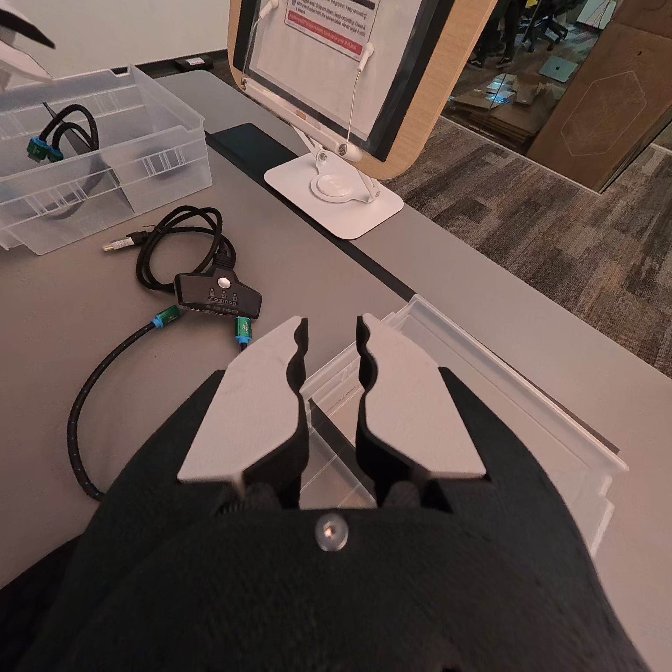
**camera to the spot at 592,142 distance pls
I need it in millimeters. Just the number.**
1850

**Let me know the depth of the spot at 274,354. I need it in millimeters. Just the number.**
101

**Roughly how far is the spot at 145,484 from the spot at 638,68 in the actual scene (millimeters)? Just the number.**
2735

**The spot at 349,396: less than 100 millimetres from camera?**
no

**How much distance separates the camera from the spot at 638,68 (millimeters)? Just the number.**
1561

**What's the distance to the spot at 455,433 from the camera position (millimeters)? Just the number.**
72

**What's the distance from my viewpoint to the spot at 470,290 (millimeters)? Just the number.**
428

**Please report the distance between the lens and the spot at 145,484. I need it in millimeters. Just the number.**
62

